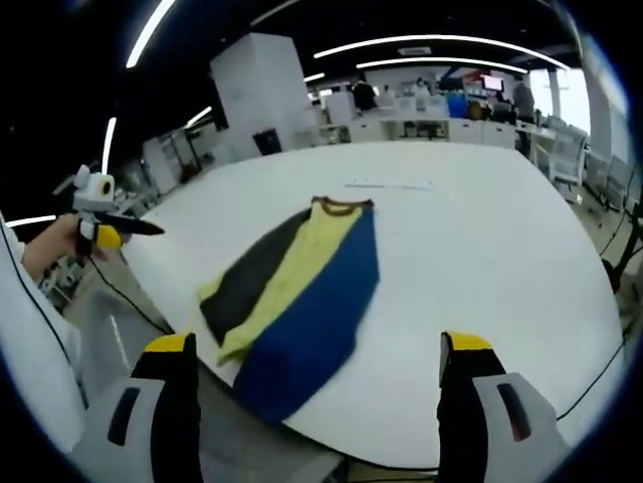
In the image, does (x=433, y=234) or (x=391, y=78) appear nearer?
(x=433, y=234)

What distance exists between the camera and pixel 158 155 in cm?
472.8

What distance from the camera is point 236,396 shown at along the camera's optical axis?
20.9cm

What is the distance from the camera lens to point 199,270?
1.483 ft

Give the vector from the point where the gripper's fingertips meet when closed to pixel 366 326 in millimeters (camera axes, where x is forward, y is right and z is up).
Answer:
(122, 49, -50)

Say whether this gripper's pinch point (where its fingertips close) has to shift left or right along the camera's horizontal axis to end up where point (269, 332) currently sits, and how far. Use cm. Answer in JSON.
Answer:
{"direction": "left", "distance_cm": 7.0}

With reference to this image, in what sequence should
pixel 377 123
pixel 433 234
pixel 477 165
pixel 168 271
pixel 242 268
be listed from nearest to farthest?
pixel 433 234 < pixel 242 268 < pixel 168 271 < pixel 477 165 < pixel 377 123

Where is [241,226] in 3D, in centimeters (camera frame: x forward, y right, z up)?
(57.6, -21.6, 4.4)

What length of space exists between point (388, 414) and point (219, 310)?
0.284m

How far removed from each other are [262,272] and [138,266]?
1.999 feet

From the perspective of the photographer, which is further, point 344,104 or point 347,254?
point 344,104

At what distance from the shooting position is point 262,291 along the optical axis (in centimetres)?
34.4

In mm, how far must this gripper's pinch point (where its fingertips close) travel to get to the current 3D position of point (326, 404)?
127

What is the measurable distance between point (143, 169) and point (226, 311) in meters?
6.854

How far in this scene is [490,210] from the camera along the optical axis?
0.355 m

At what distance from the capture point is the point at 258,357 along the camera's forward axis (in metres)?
0.217

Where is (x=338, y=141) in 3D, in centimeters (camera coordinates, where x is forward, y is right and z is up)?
(391.5, 39.8, 201.4)

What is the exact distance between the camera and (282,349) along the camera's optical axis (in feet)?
0.727

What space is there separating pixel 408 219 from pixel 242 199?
2.002 ft

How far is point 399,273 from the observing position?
12.03 inches

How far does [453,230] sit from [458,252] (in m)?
0.061

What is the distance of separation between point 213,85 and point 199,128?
3382 millimetres

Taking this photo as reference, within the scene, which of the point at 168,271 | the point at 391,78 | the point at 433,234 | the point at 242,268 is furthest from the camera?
the point at 391,78

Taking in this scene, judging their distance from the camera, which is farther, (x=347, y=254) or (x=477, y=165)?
(x=477, y=165)

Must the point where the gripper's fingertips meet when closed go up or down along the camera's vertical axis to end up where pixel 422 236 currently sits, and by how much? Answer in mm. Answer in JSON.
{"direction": "up", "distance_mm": 65}

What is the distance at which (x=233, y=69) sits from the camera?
7.507ft

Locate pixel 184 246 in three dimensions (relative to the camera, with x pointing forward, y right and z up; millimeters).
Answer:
(591, -430, -11)
